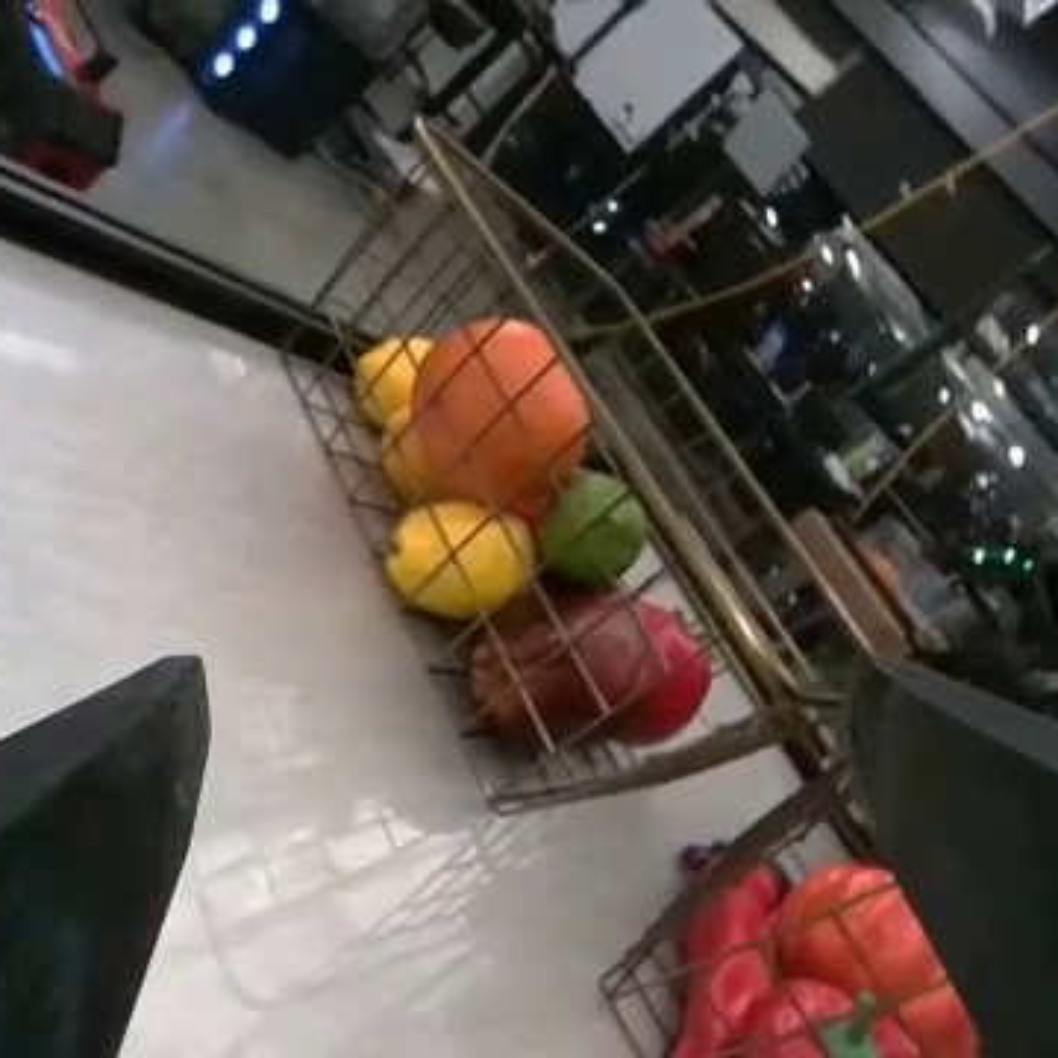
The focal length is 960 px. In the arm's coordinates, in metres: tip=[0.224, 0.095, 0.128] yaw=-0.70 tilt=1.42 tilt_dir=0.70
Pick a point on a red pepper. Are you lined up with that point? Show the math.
Red pepper: at (727, 938)
Going straight down, the gripper lands: left of the image
Offset right in the image ≈ 0.266 m
Offset up in the image ≈ 0.150 m
Image right, in the arm's axes = (cos(yaw), sin(yaw)) = (cos(-0.70), sin(-0.70)) = (0.765, -0.644)
Image up, in the arm's axes = (-sin(yaw), cos(yaw)) = (0.644, 0.765)
Move = offset right × image right + offset up × image up = 0.266 × (0.765, -0.644) + 0.150 × (0.644, 0.765) = (0.300, -0.057) m
Goal = tip + move = (0.224, 0.095) + (0.300, -0.057) = (0.524, 0.038) m
Distance to move = √(0.300² + (-0.057)²) = 0.305 m
Lined up (within 0.02 m)? 0.305 ≥ 0.02, so no
